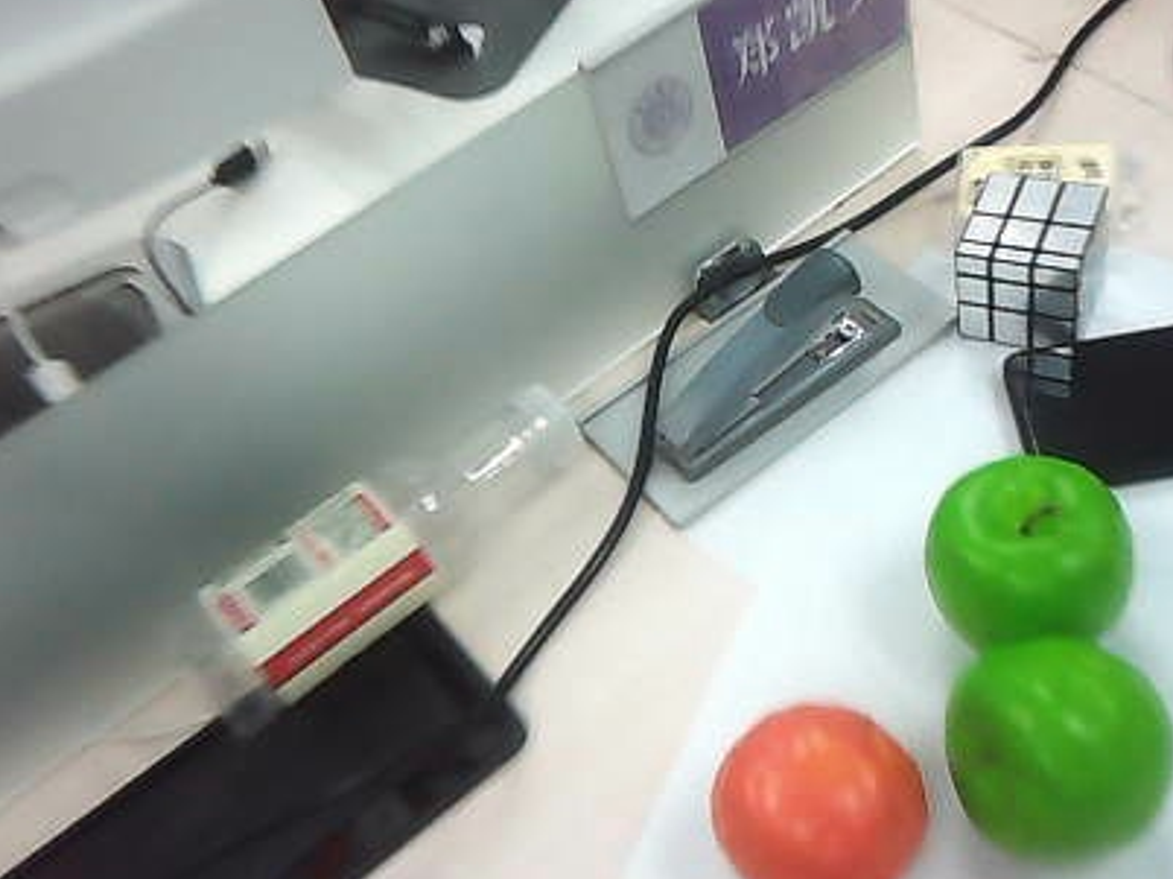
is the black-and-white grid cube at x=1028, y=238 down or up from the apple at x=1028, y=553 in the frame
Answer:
up
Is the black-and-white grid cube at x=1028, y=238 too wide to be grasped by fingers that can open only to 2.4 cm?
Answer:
yes
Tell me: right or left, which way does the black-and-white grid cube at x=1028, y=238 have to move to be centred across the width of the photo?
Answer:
left
